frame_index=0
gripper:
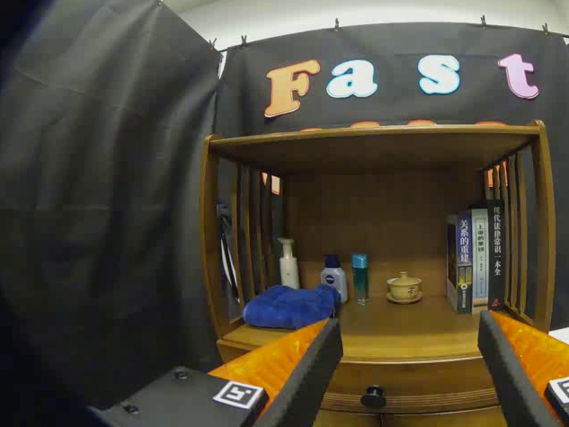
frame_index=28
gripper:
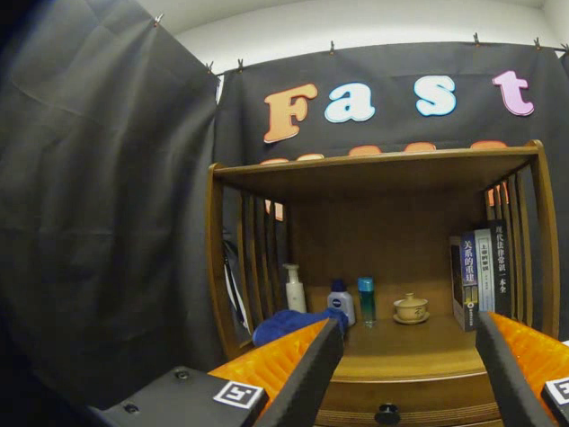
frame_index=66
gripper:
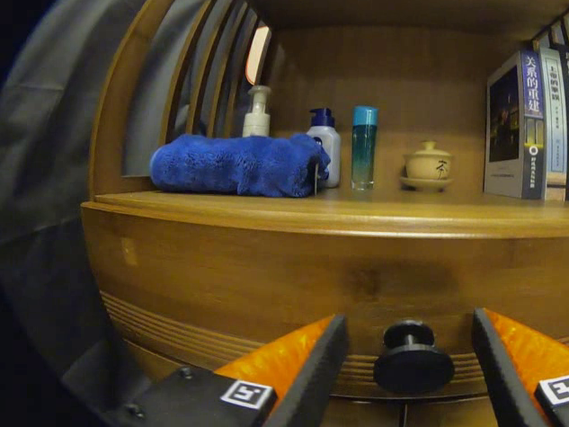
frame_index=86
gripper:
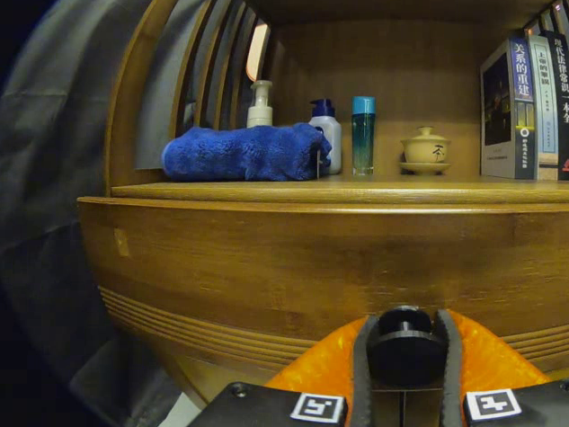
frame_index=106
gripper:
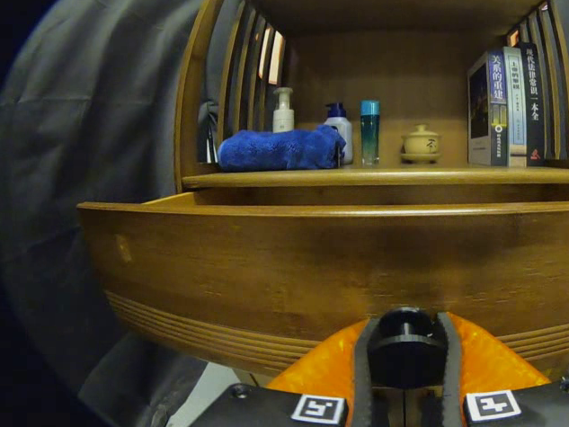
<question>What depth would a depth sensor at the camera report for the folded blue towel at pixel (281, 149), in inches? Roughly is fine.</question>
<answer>The depth is 15 inches.</answer>
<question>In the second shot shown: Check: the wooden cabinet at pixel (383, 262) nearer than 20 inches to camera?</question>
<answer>No.</answer>
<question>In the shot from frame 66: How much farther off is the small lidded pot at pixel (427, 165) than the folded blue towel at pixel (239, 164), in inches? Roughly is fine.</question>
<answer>It's 5 inches deeper.</answer>
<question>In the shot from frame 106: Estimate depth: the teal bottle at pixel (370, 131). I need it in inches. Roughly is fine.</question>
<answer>22 inches.</answer>
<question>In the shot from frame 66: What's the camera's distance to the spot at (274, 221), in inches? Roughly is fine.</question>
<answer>The camera is 7 inches from the spot at (274, 221).</answer>
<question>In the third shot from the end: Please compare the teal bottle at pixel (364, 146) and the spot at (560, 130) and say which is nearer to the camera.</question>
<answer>The spot at (560, 130) is closest.</answer>
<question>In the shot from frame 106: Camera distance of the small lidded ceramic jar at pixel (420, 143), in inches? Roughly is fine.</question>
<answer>It's about 20 inches away.</answer>
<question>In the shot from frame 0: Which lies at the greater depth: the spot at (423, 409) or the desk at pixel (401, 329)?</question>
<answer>The desk at pixel (401, 329), it's more distant.</answer>
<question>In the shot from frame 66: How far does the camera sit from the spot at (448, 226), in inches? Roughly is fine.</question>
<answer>6 inches or so.</answer>
